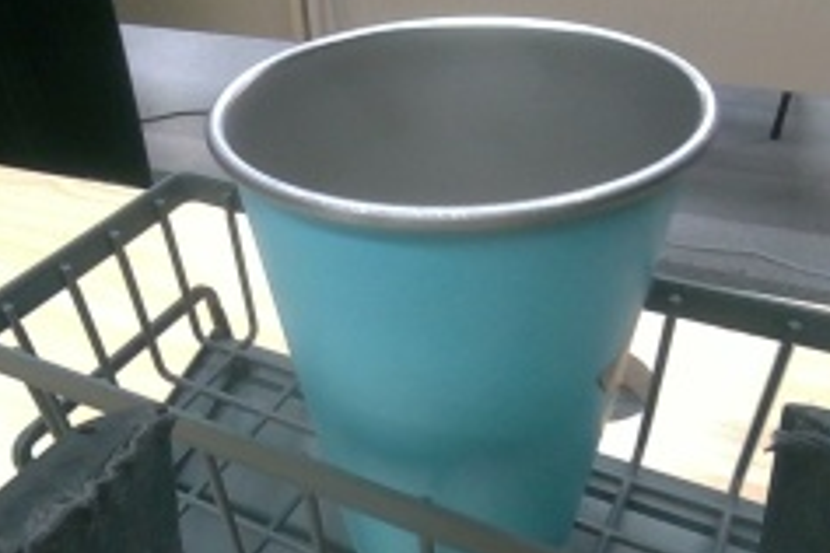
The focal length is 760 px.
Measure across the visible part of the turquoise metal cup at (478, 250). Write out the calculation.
Actual span ≈ 7.4 cm
Opposite edges: (213, 157), (639, 308)
Span in the image = sqrt((639 - 213)^2 + (308 - 157)^2) = 452 px
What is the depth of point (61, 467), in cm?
8.0
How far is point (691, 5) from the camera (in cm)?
134.3
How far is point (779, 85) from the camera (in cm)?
137.3
